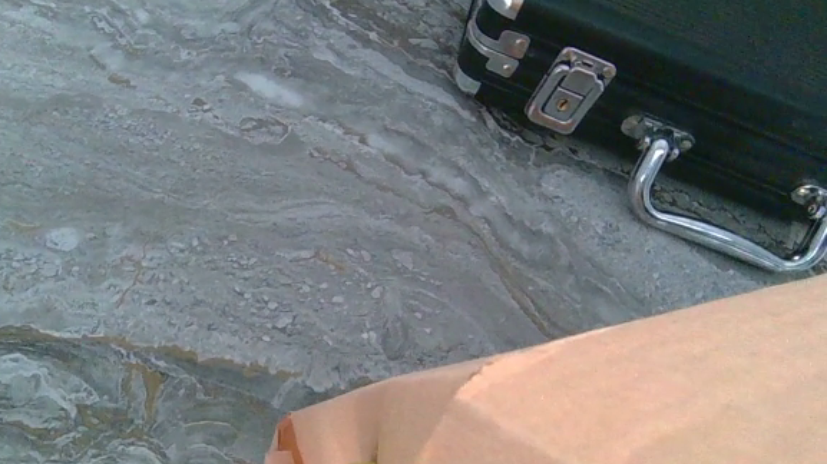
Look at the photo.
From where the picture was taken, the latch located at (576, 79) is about 250 millimeters away.
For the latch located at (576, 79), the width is 26 millimeters.
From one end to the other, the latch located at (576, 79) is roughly 37 millimeters.
